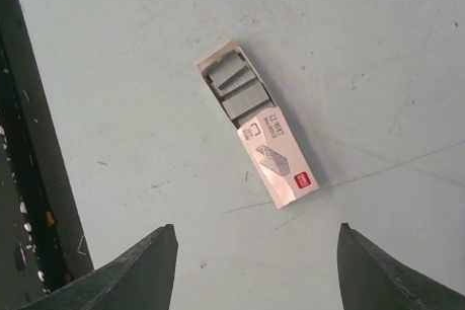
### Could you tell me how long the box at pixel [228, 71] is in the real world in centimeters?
10.1 cm

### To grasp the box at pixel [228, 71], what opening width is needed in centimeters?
2.8 cm

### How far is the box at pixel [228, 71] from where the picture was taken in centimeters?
26.9 cm

